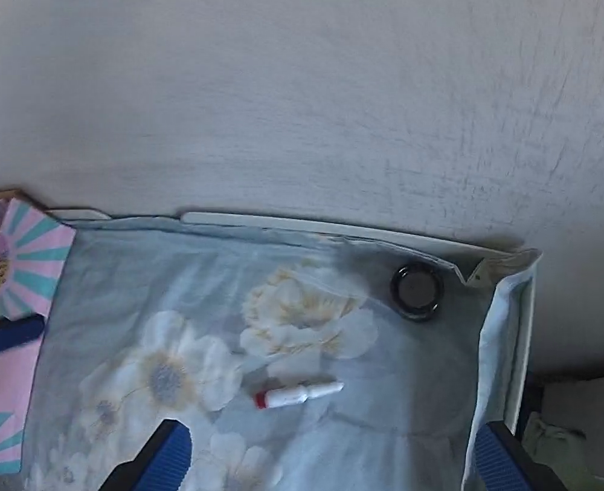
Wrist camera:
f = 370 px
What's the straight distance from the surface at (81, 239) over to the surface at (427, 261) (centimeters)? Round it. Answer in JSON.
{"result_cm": 35}
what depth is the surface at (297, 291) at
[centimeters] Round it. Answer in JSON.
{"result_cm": 27}
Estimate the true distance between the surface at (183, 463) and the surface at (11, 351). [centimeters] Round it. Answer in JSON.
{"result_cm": 35}
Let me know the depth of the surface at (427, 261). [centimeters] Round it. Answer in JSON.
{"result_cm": 24}
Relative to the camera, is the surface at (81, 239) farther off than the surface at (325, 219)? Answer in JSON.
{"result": true}
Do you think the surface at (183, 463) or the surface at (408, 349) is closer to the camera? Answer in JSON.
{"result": "surface at (183, 463)"}
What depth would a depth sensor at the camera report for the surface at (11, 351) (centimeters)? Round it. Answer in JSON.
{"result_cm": 30}
